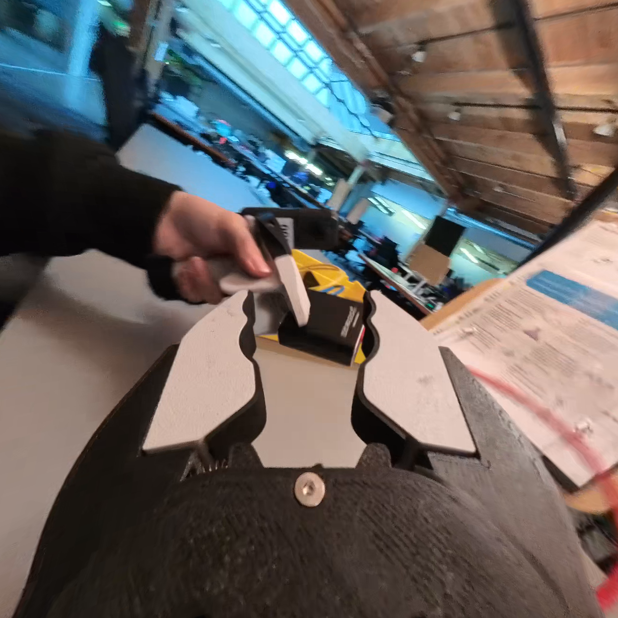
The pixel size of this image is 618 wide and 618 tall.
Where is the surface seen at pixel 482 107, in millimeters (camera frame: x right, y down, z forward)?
(2774, -3228, 4157)

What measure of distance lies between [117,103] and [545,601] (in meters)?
1.395

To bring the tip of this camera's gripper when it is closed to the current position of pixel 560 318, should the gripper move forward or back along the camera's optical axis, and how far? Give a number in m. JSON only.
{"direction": "forward", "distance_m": 0.288}

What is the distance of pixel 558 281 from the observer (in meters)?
0.472

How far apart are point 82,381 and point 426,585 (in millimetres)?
261

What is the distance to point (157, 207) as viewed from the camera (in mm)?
218

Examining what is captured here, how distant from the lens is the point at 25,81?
357.7 centimetres

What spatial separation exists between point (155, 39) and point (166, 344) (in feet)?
21.281

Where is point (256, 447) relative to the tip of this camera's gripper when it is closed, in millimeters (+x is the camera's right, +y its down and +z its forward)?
(-50, 140, 103)

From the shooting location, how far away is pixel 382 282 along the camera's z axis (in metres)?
2.454

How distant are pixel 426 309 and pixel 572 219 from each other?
1.133 m

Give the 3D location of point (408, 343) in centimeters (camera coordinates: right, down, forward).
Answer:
(3.5, 1.2, 9.2)

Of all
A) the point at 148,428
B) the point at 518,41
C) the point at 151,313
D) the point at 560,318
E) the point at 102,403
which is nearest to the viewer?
the point at 148,428

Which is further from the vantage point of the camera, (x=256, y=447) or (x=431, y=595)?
(x=256, y=447)

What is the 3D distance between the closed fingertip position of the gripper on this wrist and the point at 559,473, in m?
0.419

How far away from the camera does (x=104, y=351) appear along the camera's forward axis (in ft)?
0.781

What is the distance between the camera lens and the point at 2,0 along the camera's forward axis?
10.340 feet

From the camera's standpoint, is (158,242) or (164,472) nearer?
(164,472)

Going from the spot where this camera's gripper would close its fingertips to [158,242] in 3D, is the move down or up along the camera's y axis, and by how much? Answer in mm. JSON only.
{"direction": "up", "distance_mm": 49}

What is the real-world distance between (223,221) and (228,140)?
589.1 centimetres

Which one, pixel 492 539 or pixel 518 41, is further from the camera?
pixel 518 41

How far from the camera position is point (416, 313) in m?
2.056

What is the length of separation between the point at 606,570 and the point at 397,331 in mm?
1979

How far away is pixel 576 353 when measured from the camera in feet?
1.292

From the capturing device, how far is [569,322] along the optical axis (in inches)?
16.64

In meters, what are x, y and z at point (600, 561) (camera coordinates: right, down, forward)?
(1.466, 1.269, 1.303)

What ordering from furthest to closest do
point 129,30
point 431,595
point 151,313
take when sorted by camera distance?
point 129,30
point 151,313
point 431,595
